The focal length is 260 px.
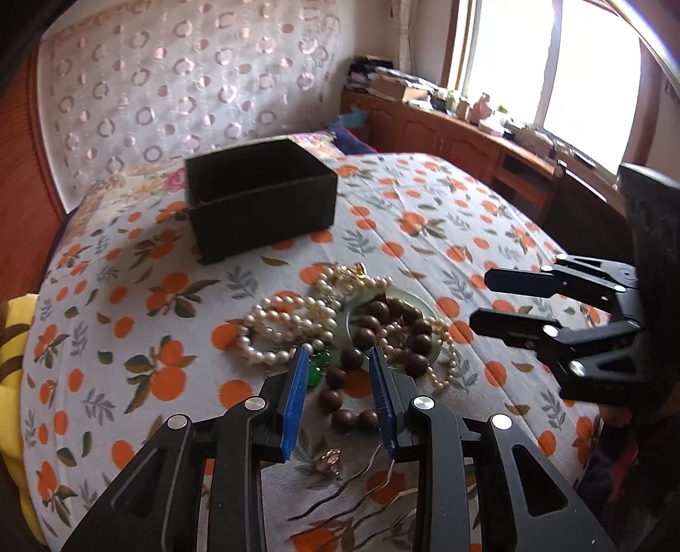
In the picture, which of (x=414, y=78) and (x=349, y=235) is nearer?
(x=349, y=235)

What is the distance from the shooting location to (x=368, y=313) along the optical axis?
0.17 metres

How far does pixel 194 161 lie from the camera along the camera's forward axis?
0.753 feet

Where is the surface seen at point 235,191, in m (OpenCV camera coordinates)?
(-0.121, -0.113, 0.272)

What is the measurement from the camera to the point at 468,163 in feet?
3.90

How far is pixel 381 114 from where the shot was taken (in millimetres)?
1570

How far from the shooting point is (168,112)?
1.24m

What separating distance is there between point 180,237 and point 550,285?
1.043 feet

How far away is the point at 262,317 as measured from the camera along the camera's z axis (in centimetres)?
16.3

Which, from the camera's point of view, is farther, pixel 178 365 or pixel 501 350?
pixel 501 350

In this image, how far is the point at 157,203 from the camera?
0.27 metres

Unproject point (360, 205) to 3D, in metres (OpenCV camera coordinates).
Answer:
(0.023, -0.093, 0.280)

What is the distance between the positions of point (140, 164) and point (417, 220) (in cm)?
210.9

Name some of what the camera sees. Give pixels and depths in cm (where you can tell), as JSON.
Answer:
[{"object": "brown string", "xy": [363, 337]}, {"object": "green stone", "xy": [318, 370], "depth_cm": 14.9}, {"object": "bright window", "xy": [552, 63]}]

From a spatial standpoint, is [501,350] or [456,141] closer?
[501,350]

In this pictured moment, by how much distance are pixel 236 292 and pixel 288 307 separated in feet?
0.15

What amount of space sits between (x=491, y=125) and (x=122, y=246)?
5.279 ft

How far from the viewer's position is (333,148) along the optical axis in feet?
3.82
